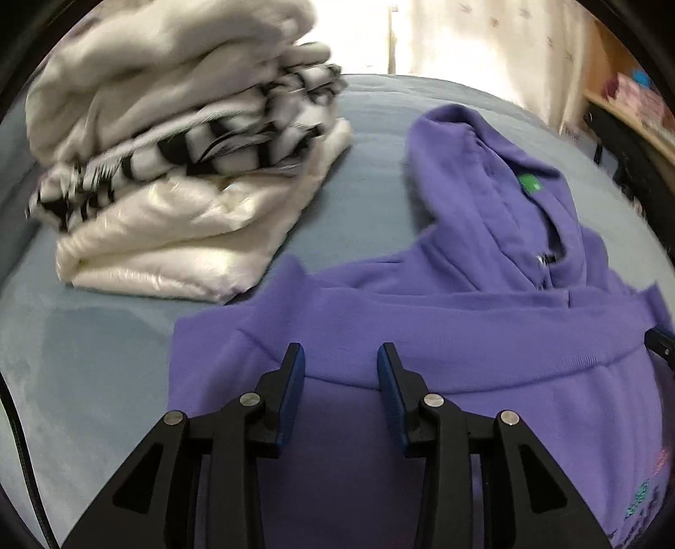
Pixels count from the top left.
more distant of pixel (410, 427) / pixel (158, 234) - Pixel (158, 234).
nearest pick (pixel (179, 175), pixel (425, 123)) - Pixel (179, 175).
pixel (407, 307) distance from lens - 14.0 cm.
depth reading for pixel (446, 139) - 21.3 cm.
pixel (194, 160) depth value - 12.9 cm.
